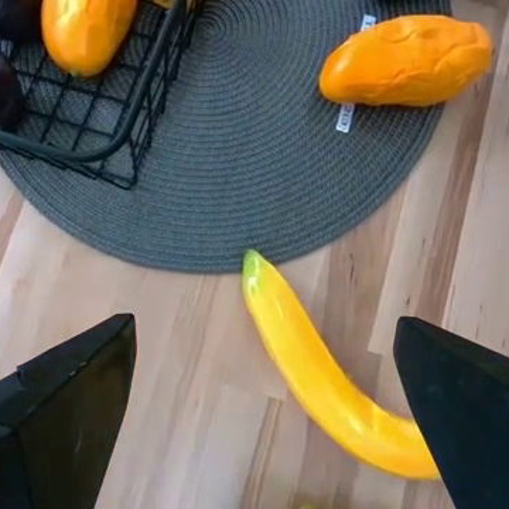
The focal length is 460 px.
**In the wrist camera image, does the curved yellow banana need to be moved right or left to be at the basket at <75, 136>?**
left

**Going by the picture alone, is the curved yellow banana up or down from the basket at <75, 136>? One word.**
down

